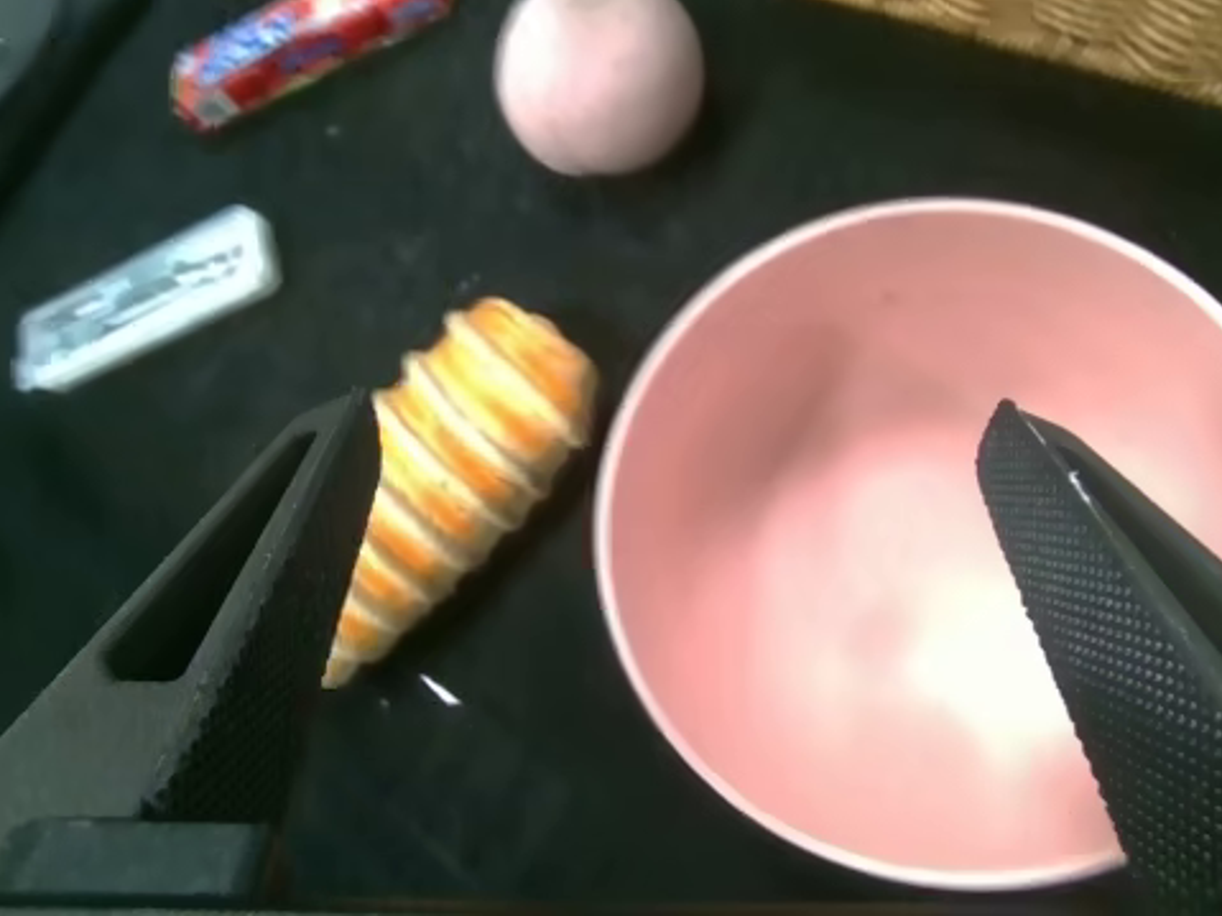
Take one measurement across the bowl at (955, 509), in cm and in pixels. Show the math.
Physical size ≈ 14.9 cm
Opposite edges: (716, 784), (1187, 279)
Size in the image = sqrt((1187 - 716)^2 + (784 - 279)^2) = 691 px
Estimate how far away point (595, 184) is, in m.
0.301
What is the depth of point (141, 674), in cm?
8.4
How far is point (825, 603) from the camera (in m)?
0.245
